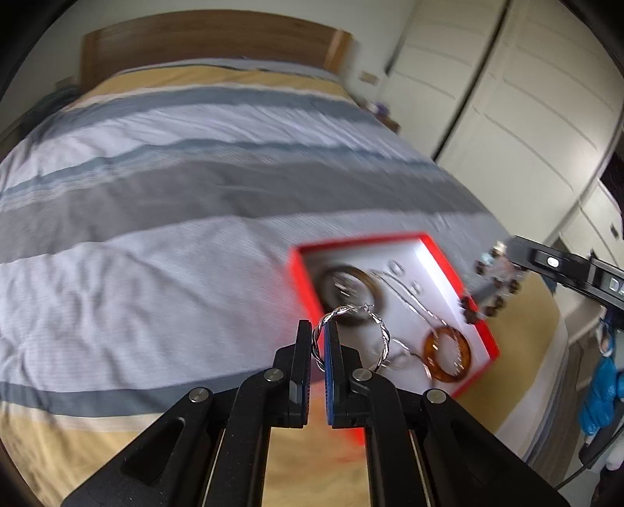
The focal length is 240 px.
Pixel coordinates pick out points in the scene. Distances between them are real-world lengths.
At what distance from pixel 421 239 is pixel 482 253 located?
0.700 feet

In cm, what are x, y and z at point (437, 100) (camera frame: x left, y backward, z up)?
(-83.4, -122.1, 114.7)

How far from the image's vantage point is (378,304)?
0.883 ft

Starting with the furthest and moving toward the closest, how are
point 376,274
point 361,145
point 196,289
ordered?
point 361,145
point 376,274
point 196,289

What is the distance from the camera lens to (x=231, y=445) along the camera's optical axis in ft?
0.148

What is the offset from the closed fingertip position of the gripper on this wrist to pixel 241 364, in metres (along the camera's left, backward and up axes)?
(0.063, -0.050, -0.047)

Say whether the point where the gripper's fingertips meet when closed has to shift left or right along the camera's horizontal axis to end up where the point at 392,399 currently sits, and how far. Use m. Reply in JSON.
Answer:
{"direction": "right", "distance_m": 0.023}

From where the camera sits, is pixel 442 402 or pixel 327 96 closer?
pixel 442 402

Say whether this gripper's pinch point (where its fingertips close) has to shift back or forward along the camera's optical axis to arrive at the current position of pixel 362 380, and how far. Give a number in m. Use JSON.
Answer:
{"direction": "back", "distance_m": 0.057}

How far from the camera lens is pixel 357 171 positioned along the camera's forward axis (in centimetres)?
46.9

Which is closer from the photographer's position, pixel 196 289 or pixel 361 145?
pixel 196 289

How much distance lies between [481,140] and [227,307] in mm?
1576

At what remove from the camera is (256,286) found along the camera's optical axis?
23.7cm

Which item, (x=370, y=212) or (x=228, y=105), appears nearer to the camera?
(x=370, y=212)

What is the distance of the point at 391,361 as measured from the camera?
0.227 m

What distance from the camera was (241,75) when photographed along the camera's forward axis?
2.891 ft

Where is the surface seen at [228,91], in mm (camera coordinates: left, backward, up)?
(359, -735, 703)

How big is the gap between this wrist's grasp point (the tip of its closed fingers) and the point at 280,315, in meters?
0.101

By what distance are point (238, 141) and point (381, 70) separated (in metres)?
1.861

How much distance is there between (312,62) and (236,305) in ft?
5.782

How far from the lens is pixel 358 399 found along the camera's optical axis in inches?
2.73

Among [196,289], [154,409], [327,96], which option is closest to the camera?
[154,409]

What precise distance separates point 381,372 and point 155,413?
0.210 metres

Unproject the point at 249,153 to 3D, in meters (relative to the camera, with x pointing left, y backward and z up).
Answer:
(0.128, -0.404, 0.209)

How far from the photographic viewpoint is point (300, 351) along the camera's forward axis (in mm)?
92

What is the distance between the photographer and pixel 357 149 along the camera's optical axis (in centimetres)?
56.3

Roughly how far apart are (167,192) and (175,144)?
0.575 feet
